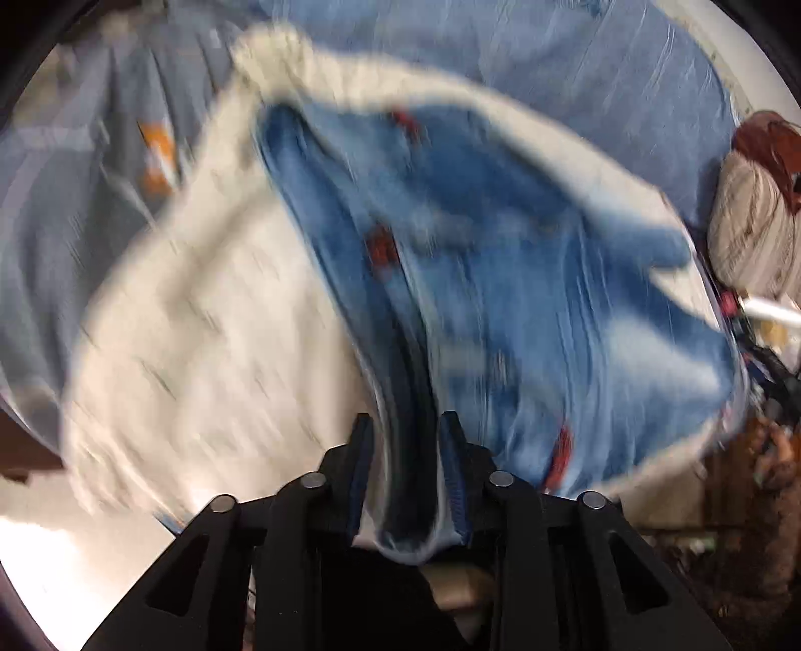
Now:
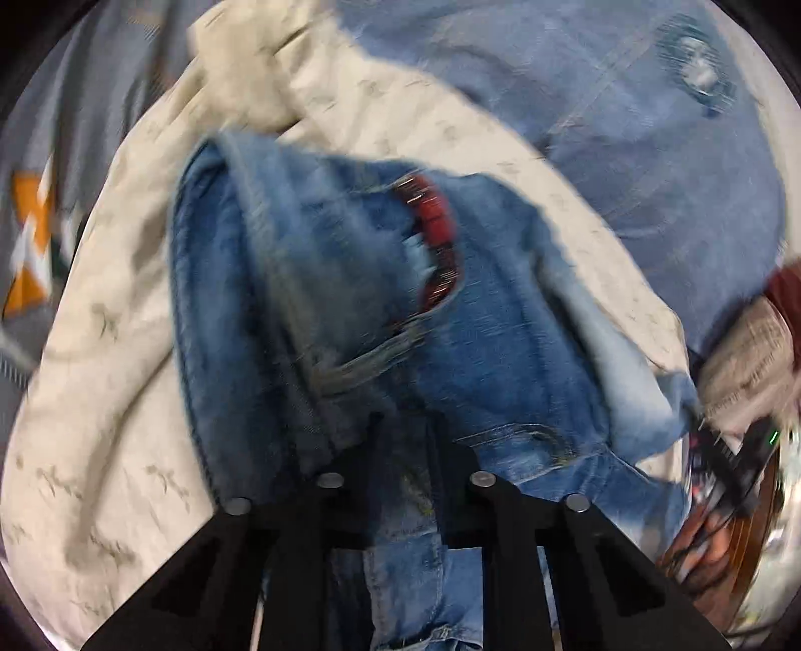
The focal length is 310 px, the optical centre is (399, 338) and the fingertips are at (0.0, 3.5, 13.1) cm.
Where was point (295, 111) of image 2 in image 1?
[310, 96]
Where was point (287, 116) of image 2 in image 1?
[306, 99]
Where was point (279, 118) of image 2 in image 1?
[302, 100]
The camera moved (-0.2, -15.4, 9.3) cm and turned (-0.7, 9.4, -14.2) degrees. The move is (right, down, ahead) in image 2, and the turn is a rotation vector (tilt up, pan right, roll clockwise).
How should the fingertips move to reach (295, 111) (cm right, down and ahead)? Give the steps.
In image 1: (310, 96)
Lens distortion: too large to triangulate
Estimated depth ~ 17.5 cm
Right of the camera ~ -7.7 cm
Down from the camera ~ -16.8 cm
Offset = (right, down, depth) - fingertips = (-7.7, -16.8, 17.5) - (0.0, 3.5, 13.1) = (-7.7, -20.3, 4.4) cm
Between the fingers? no
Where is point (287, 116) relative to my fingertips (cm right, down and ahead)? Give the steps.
In image 1: (306, 99)
Lens distortion: too large to triangulate
Estimated depth ~ 17.2 cm
Right of the camera ~ -8.1 cm
Down from the camera ~ -16.1 cm
Offset = (right, down, depth) - fingertips = (-8.1, -16.1, 17.2) - (0.0, 3.5, 13.1) = (-8.1, -19.6, 4.1) cm
Between the fingers? no
